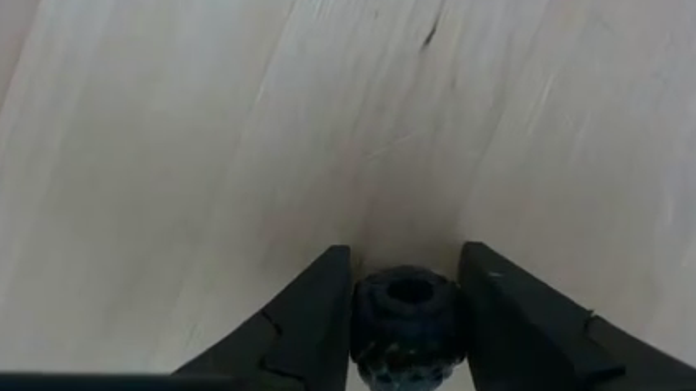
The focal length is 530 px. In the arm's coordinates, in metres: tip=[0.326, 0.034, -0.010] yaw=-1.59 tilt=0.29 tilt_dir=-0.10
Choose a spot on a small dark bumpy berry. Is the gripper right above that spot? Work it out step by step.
Small dark bumpy berry: pixel (403, 332)
Going straight down, the gripper lands at: (391, 270)
Offset right in the image ≈ 0.000 m
Offset up in the image ≈ -0.005 m
Image right, in the arm's axes = (cos(yaw), sin(yaw)) = (cos(-1.59), sin(-1.59)) = (-0.019, -1.000)
Image up, in the arm's axes = (-sin(yaw), cos(yaw)) = (1.000, -0.019)
Move = offset right × image right + offset up × image up = 0.000 × (-0.019, -1.000) + (-0.005) × (1.000, -0.019) = (-0.005, 0.000) m
Goal = tip + move = (0.326, 0.034) + (-0.005, 0.000) = (0.321, 0.034) m
Distance to move = √((-0.005)² + 0.000²) = 0.005 m
Lined up (within 0.02 m)? 0.005 < 0.02, so yes
